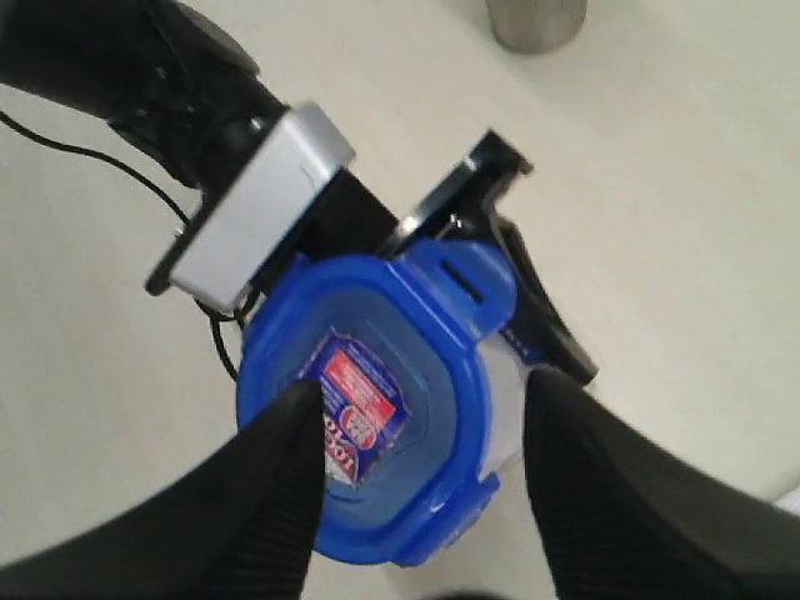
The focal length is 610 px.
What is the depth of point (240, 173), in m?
0.21
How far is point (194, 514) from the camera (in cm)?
7.0
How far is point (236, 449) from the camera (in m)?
0.09
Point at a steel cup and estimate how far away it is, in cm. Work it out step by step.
Pixel: (538, 19)
Endpoints: (491, 27), (580, 27)
Size in pixels = 580 − 491 = 89 px
True size ≈ 6.0 cm
Depth = focal length × true size ÷ size in pixels = 610 × 6.0 ÷ 89 = 41.1 cm
